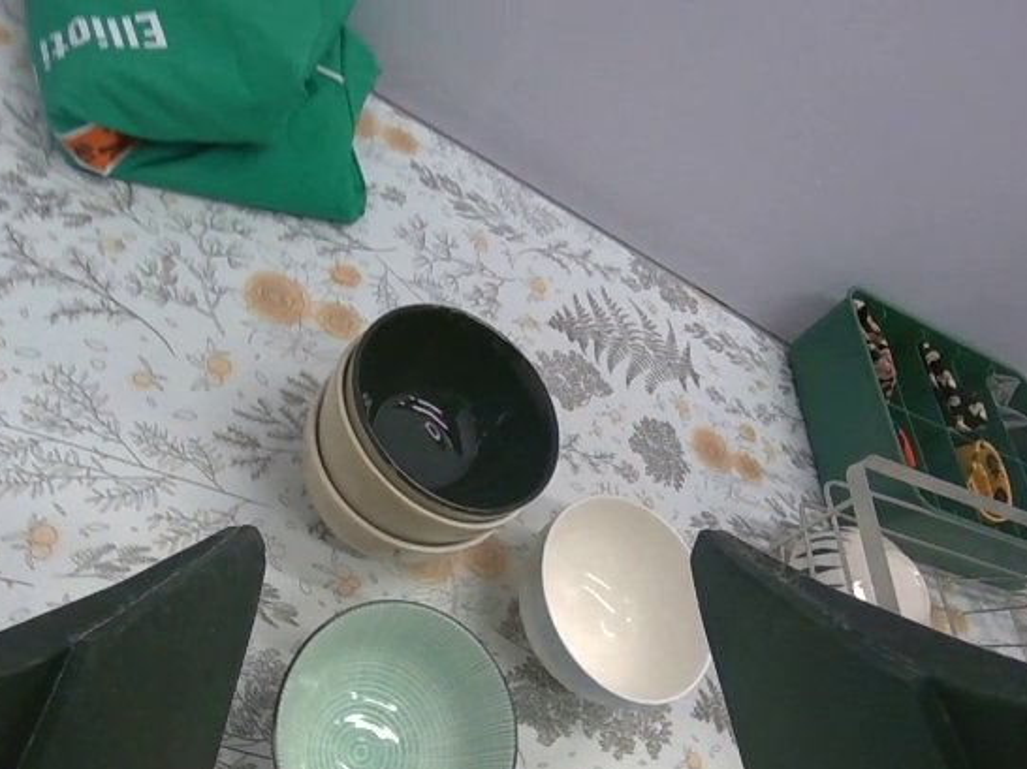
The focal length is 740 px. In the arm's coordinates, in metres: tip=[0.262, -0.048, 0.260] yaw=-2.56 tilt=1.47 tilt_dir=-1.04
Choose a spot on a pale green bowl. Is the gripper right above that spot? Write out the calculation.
Pale green bowl: at (395, 713)
Going straight down, the gripper lands at: (204, 754)
Gap right in the picture: about 0.086 m
Gap up in the picture: about 0.026 m
Picture right, in the arm's axes = (cos(yaw), sin(yaw)) = (cos(-2.56), sin(-2.56)) = (-0.836, -0.549)
Picture up, in the arm's axes = (-sin(yaw), cos(yaw)) = (0.549, -0.836)
Move = gap right * picture right + gap up * picture up = 0.086 * (-0.836, -0.549) + 0.026 * (0.549, -0.836) = (-0.058, -0.069) m
Target = tip + move = (0.262, -0.048) + (-0.058, -0.069) = (0.204, -0.117) m
Distance to move = sqrt((-0.058)^2 + (-0.069)^2) = 0.090 m
Lined up (within 0.02 m)? 0.090 >= 0.02, so no
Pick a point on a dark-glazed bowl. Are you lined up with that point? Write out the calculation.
Dark-glazed bowl: at (454, 408)
Going straight down, the gripper lands at: (204, 754)
Gap right in the picture: about 0.077 m
Gap up in the picture: about 0.170 m
Picture right, in the arm's axes = (cos(yaw), sin(yaw)) = (cos(-2.56), sin(-2.56)) = (-0.836, -0.549)
Picture up, in the arm's axes = (-sin(yaw), cos(yaw)) = (0.549, -0.836)
Move = gap right * picture right + gap up * picture up = 0.077 * (-0.836, -0.549) + 0.170 * (0.549, -0.836) = (0.029, -0.184) m
Target = tip + move = (0.262, -0.048) + (0.029, -0.184) = (0.291, -0.232) m
Distance to move = sqrt(0.029^2 + (-0.184)^2) = 0.186 m
Lined up (within 0.02 m)? 0.186 >= 0.02, so no
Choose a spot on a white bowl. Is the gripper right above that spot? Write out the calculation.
White bowl: at (608, 606)
Going straight down, the gripper lands at: (204, 754)
Gap right in the picture: about 0.212 m
Gap up in the picture: about 0.104 m
Picture right, in the arm's axes = (cos(yaw), sin(yaw)) = (cos(-2.56), sin(-2.56)) = (-0.836, -0.549)
Picture up, in the arm's axes = (-sin(yaw), cos(yaw)) = (0.549, -0.836)
Move = gap right * picture right + gap up * picture up = 0.212 * (-0.836, -0.549) + 0.104 * (0.549, -0.836) = (-0.120, -0.203) m
Target = tip + move = (0.262, -0.048) + (-0.120, -0.203) = (0.142, -0.251) m
Distance to move = sqrt((-0.120)^2 + (-0.203)^2) = 0.236 m
Lined up (within 0.02 m)? 0.236 >= 0.02, so no
